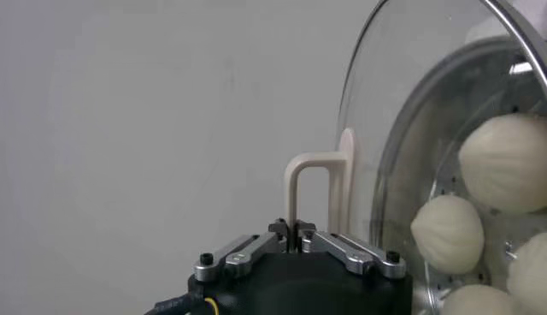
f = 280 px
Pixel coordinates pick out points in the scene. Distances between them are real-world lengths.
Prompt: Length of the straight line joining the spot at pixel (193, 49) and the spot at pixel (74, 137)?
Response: 0.284 metres

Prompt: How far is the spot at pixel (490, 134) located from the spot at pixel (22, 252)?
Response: 0.781 metres

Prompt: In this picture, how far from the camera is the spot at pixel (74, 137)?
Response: 0.533 metres

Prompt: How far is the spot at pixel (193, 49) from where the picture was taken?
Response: 0.515 metres

